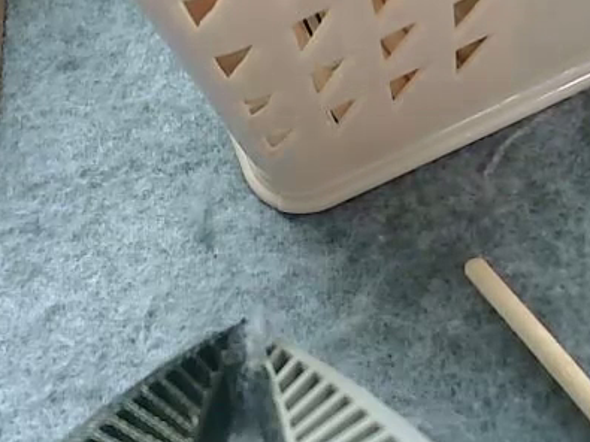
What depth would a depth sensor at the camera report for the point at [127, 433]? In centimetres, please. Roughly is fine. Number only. 10
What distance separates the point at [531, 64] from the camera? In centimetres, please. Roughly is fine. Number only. 16
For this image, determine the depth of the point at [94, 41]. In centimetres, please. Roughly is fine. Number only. 23
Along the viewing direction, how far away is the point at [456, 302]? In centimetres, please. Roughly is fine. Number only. 16
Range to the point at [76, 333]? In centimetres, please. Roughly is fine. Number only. 19
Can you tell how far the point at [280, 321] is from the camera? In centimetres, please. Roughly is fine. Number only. 17
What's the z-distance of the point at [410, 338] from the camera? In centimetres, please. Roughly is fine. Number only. 16
